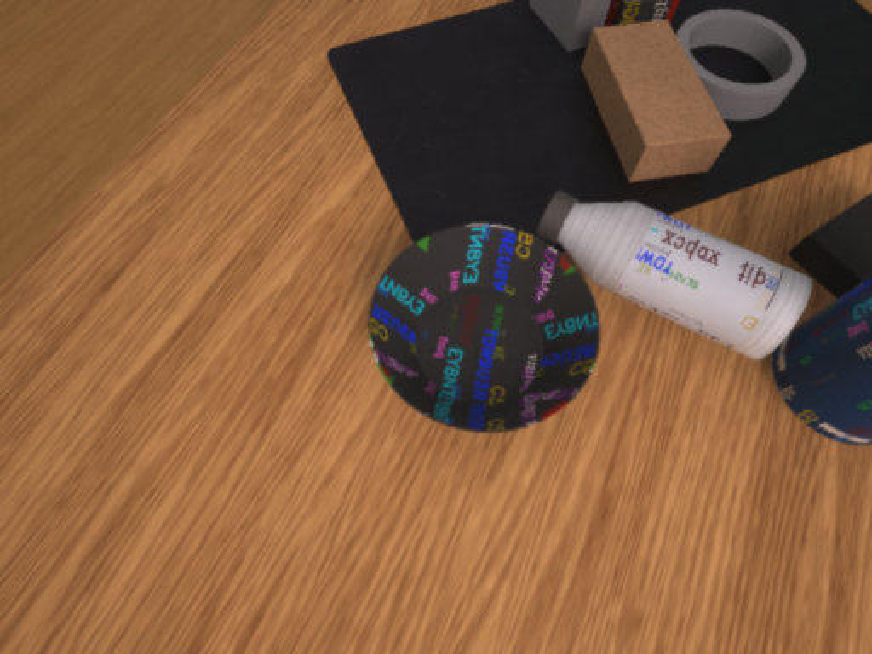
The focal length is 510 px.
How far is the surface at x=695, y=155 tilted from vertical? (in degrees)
0
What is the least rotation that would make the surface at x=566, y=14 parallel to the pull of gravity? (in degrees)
0
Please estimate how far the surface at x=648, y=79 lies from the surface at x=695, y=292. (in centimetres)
17
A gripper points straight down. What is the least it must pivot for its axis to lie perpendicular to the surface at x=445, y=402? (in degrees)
52
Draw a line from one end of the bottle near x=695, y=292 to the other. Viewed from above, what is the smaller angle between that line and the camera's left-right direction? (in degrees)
31
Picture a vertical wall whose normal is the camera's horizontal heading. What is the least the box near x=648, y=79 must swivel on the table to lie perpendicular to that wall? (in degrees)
10
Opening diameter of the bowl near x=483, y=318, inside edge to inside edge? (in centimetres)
12
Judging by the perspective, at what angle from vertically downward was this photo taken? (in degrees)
26
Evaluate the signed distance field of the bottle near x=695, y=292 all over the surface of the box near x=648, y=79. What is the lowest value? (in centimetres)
5
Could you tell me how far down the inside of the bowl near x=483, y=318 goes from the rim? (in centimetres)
3
